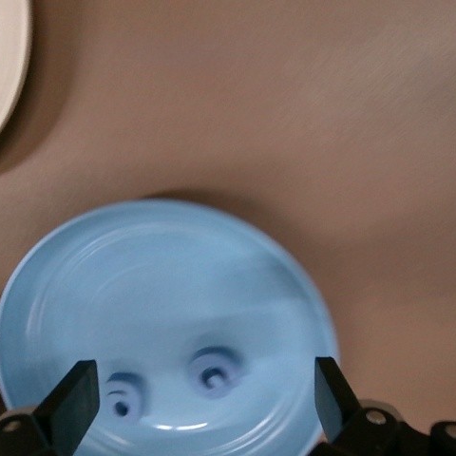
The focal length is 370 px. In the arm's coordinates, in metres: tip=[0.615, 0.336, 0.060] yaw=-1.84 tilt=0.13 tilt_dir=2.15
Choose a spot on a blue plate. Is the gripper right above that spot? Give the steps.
Blue plate: at (203, 325)
Going straight down, the gripper lands at: (220, 310)
Error right in the image ~ -0.011 m
Error up in the image ~ -0.009 m
Image right, in the arm's axes = (cos(yaw), sin(yaw)) = (cos(-1.84), sin(-1.84)) = (-0.266, -0.964)
Image up, in the arm's axes = (-sin(yaw), cos(yaw)) = (0.964, -0.266)
Move = error right * image right + error up * image up = -0.011 * (-0.266, -0.964) + (-0.009) * (0.964, -0.266) = (-0.006, 0.013) m
New position = tip + move = (0.615, 0.336) + (-0.006, 0.013) = (0.609, 0.349) m
Distance to move = sqrt((-0.006)**2 + 0.013**2) = 0.014 m
Lined up (within 0.02 m)? 0.014 < 0.02, so yes
